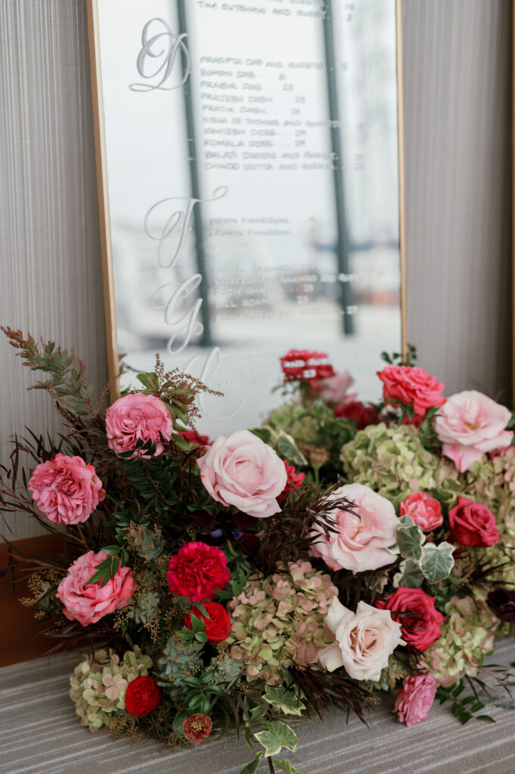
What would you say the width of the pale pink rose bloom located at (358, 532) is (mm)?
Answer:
94 millimeters
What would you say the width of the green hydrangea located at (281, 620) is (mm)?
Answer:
137 millimeters
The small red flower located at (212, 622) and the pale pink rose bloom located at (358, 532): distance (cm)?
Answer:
Looks like 18.9 centimeters.
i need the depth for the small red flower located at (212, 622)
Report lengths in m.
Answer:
That's 1.060 meters.
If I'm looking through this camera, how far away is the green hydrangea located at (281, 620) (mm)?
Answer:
That's 1085 millimeters.
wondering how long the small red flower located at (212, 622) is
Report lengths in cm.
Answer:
Approximately 4.9 centimeters.
